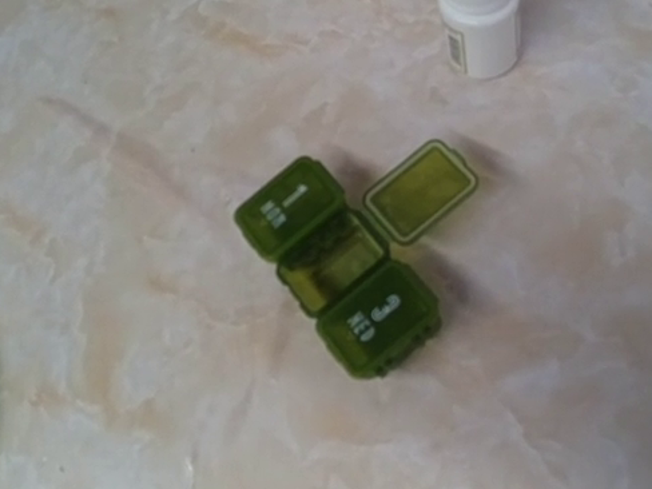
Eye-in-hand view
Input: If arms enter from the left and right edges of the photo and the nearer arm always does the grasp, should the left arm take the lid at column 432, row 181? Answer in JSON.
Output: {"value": "no"}
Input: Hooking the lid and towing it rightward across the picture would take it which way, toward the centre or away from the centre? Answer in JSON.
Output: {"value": "away from the centre"}
